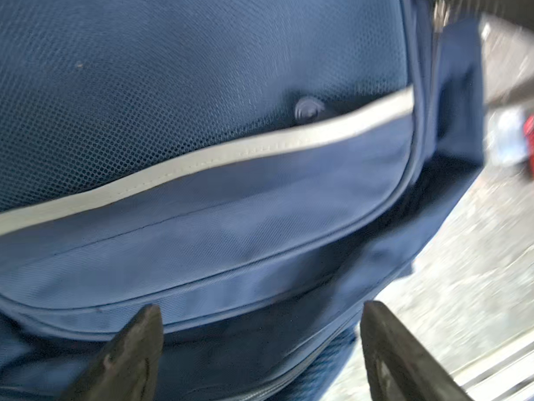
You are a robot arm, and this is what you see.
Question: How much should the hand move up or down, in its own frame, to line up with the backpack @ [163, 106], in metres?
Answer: It's 0.049 metres up.

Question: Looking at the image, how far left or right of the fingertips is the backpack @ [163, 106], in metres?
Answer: Should be 0.044 metres left.

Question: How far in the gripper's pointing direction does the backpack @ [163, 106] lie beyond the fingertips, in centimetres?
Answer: Roughly 6.5 centimetres.

